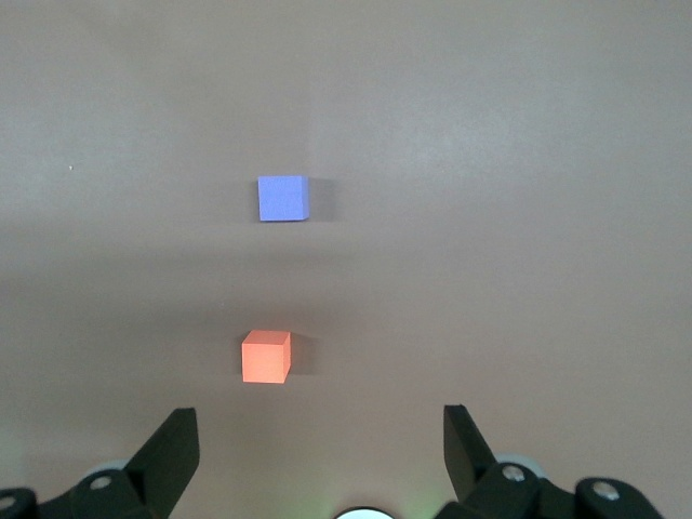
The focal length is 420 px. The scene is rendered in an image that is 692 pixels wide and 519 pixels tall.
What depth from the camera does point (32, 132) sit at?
0.633 meters

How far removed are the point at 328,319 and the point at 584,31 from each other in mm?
546

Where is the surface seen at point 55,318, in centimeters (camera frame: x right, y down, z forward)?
(-48.7, 9.5, 68.8)

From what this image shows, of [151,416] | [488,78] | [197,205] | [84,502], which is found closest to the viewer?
[84,502]

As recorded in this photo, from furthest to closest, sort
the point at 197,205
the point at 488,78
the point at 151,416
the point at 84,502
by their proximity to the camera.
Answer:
the point at 151,416 > the point at 197,205 > the point at 488,78 > the point at 84,502

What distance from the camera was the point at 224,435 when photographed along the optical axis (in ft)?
2.332

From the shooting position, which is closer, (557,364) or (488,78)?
(488,78)

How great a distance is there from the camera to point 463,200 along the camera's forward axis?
2.021 ft

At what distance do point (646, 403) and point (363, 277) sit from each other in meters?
0.492

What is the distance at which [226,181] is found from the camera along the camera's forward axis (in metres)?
0.631

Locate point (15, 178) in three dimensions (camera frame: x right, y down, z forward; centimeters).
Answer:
(-52.1, -12.9, 64.8)

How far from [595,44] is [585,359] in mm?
459

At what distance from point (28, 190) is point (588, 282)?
2.877 feet

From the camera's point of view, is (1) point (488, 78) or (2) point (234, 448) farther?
(2) point (234, 448)

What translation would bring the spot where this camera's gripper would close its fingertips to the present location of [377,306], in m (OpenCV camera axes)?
(0.056, 0.011, 0.490)

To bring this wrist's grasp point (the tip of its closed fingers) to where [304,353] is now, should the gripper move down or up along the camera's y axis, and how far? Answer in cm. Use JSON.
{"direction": "down", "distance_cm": 8.8}

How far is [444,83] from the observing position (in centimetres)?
58.8

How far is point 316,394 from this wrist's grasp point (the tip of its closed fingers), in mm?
548

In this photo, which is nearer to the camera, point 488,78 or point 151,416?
point 488,78

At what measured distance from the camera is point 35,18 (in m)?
0.602

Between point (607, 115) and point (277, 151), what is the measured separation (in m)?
0.472

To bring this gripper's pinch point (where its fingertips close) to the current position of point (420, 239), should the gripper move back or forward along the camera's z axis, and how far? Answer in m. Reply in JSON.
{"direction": "forward", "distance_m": 0.466}

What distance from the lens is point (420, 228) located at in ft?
2.059

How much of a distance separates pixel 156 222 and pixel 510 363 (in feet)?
1.964

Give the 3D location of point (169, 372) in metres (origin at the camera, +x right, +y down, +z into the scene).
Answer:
(-0.300, 0.186, 0.695)

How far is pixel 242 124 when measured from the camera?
0.614 m

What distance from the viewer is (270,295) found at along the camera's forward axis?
66.0cm
